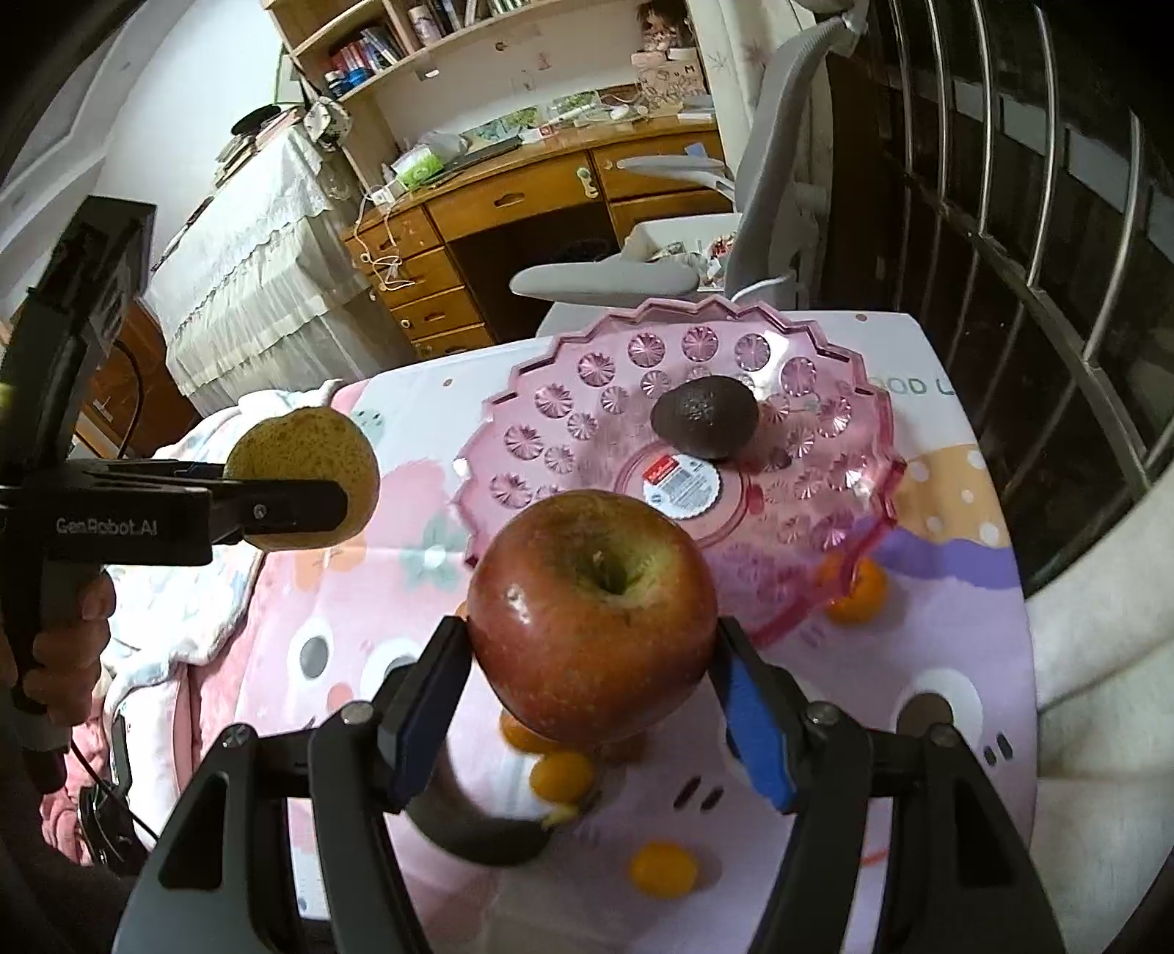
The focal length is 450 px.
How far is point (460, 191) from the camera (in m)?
0.963
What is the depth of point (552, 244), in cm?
153.1
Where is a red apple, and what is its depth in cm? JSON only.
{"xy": [593, 601], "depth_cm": 9.8}
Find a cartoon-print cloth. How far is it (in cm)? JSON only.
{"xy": [340, 614], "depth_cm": 34.4}
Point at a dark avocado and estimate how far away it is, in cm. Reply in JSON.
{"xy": [706, 419], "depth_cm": 27.3}
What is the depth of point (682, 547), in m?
0.110
